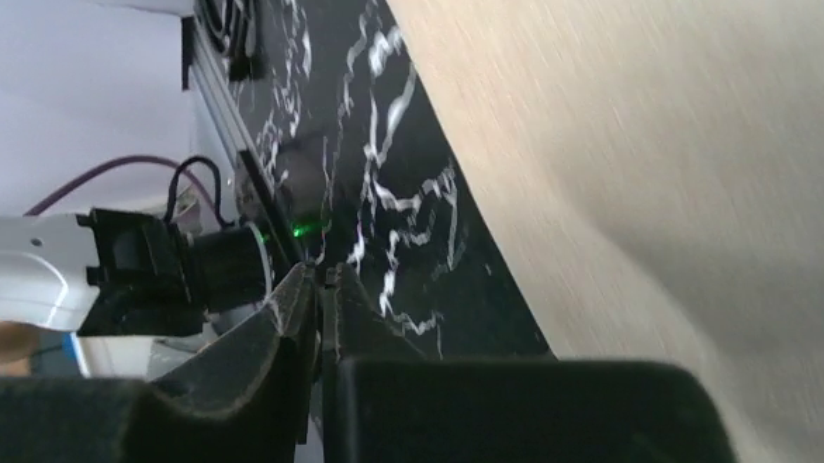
Q1. Measure the sideways offset of the cloth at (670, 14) from the jaws. [cm]
A1. right by 8.1

Q2. What distance along the pointing axis separates the jaws from the cloth? [cm] Just the number.
A2. 3.7

